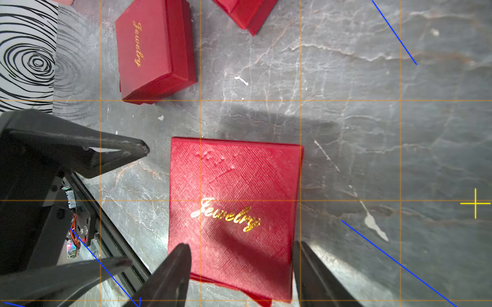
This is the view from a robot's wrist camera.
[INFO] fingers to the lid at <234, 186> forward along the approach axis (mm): 19
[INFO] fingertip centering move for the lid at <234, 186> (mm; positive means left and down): (+5, -27)
